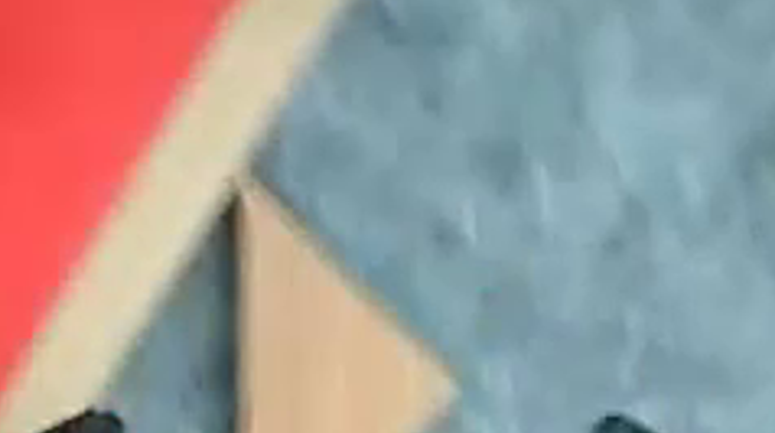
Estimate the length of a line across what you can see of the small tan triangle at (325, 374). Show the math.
Physical size ≈ 2.4 cm
Edges: (237, 376), (449, 373)
Size in pixels = √((449 - 237)² + (376 - 373)²) = 212 px
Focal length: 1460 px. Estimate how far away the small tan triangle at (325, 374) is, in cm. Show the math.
Depth = focal length · physical size / size in pixels = 1460 · 2.4 / 212 = 16.5 cm
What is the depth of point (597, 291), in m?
0.166
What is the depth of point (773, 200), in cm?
16.3
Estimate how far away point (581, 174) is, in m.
0.162
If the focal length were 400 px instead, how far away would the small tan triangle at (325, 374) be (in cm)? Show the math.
Depth = focal length · physical size / size in pixels = 400 · 2.4 / 212 = 4.5 cm
